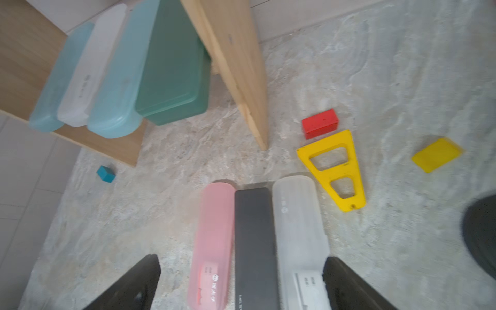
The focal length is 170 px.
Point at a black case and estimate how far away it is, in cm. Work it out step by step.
Pixel: (257, 284)
Edges: (235, 250), (275, 248)
Apparent span = √((275 − 235)² + (250 − 248)²) = 40 px
True span ≈ 7.0 cm
Depth = focal length × true span / apparent span = 170 × 7.0 / 40 = 29.8 cm
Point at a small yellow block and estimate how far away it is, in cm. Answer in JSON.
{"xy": [443, 151], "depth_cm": 24.8}
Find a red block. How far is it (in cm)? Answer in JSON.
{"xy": [319, 124], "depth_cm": 32.2}
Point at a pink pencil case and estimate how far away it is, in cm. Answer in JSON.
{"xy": [210, 265], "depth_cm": 32.5}
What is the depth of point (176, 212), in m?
0.406
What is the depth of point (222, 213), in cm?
35.3
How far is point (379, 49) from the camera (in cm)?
35.4
